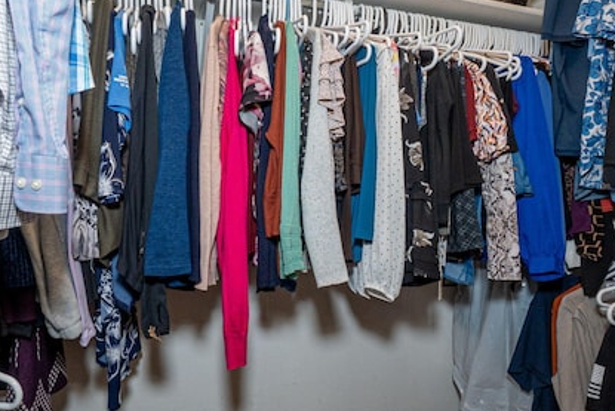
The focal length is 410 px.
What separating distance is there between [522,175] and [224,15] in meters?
1.04

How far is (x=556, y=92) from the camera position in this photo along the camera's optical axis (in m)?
1.41

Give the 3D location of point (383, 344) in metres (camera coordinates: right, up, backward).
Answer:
(0.32, -0.61, -1.85)

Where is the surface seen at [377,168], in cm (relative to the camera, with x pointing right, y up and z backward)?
(19, 10, -117)

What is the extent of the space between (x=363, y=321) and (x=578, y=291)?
774 millimetres

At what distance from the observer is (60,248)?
767 millimetres

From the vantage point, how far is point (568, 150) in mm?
1372

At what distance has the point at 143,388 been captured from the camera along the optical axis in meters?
1.45

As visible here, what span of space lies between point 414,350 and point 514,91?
1149 millimetres

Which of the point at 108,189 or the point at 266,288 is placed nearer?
the point at 108,189

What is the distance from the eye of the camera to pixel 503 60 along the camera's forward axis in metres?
1.45

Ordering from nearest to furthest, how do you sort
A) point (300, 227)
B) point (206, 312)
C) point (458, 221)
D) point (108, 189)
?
1. point (108, 189)
2. point (300, 227)
3. point (458, 221)
4. point (206, 312)

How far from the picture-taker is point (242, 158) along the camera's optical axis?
106 cm

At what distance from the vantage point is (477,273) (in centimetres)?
186

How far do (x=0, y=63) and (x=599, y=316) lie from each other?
1783 mm

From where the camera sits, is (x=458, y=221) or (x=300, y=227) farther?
(x=458, y=221)

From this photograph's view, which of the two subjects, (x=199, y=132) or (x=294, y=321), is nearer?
(x=199, y=132)

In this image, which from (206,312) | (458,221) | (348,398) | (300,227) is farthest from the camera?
(348,398)

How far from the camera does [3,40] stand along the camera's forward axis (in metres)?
0.50

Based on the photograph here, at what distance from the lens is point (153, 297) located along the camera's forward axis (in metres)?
0.95

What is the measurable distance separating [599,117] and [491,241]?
0.46m

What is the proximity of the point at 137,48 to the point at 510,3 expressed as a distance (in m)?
1.31

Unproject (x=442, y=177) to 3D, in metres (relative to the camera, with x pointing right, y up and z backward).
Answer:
(0.38, 0.08, -1.24)
